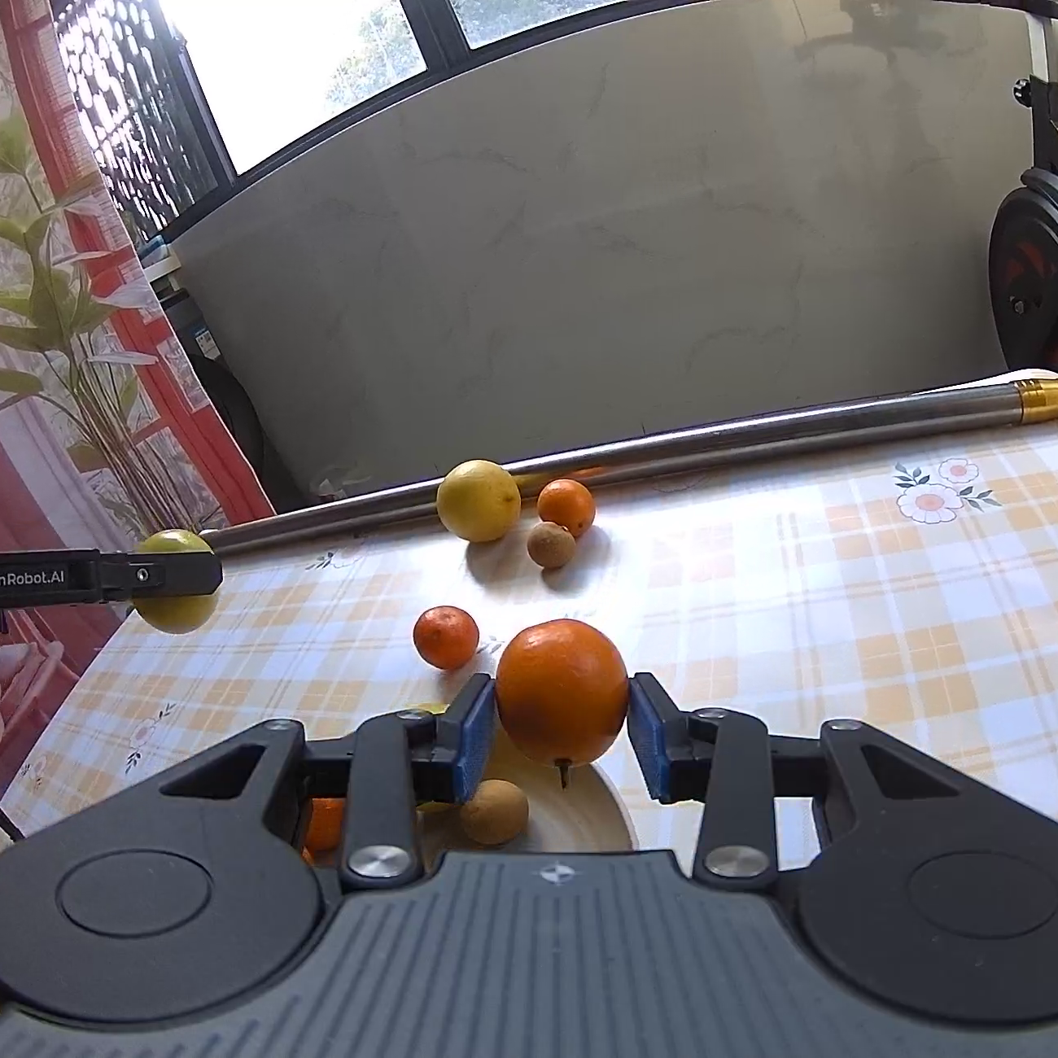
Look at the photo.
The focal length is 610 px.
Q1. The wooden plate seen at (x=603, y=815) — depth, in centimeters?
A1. 20.6

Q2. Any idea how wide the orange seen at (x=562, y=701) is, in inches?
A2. 1.3

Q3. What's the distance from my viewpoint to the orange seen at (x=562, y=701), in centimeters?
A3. 13.0

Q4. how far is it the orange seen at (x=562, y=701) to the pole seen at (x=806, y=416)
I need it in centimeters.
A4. 31.7

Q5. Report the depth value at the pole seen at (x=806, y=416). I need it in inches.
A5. 14.7

